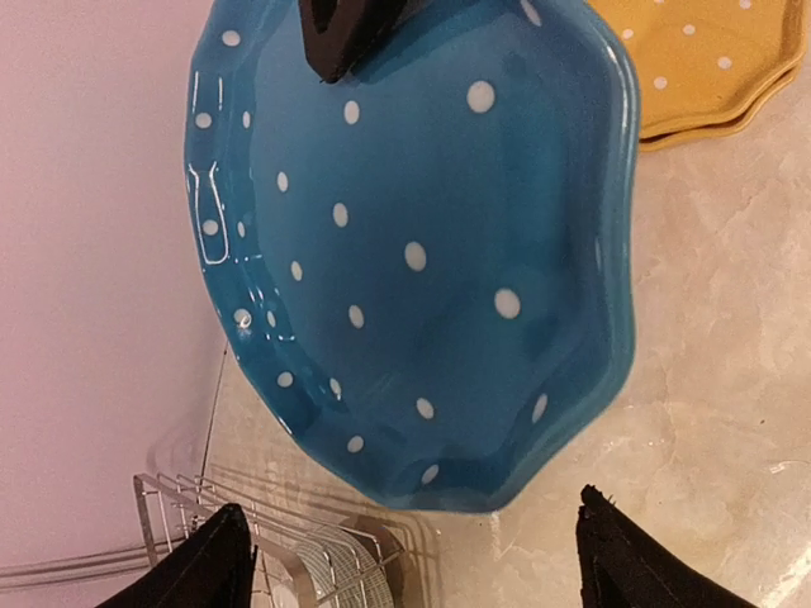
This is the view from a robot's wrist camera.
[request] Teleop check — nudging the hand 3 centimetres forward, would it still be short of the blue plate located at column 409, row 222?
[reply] yes
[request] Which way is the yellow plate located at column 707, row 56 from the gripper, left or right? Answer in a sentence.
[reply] The side of the gripper that the yellow plate located at column 707, row 56 is on is the right.
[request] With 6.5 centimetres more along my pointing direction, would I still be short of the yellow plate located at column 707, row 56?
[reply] yes
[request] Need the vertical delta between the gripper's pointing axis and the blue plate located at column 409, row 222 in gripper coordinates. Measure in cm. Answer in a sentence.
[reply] Aligning the fingers with the blue plate located at column 409, row 222, as seen in the wrist camera, takes a vertical move of 5.5 centimetres up.
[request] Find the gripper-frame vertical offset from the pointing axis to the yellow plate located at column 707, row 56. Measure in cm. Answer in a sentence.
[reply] Looking through the wrist camera, the vertical separation between the gripper's forward line and the yellow plate located at column 707, row 56 is 12.7 centimetres up.
